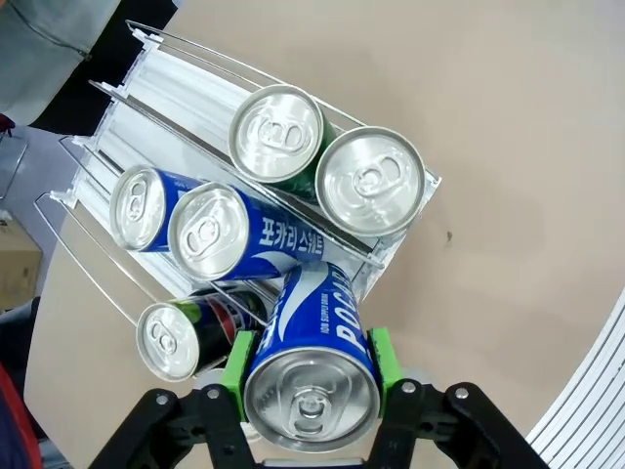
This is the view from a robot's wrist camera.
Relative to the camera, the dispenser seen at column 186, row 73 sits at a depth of 34.4 cm.
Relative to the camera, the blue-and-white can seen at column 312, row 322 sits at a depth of 12.6 cm.
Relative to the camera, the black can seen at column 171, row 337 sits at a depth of 20.4 cm.
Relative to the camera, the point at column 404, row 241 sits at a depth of 29.4 cm.
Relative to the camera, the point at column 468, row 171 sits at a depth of 28.2 cm.
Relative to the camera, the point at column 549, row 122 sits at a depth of 26.3 cm.
